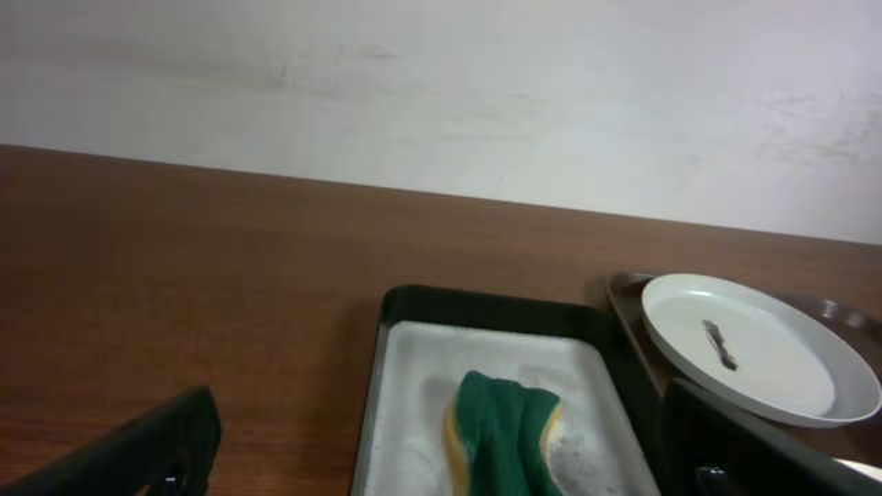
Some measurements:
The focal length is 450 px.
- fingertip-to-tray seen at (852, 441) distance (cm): 41
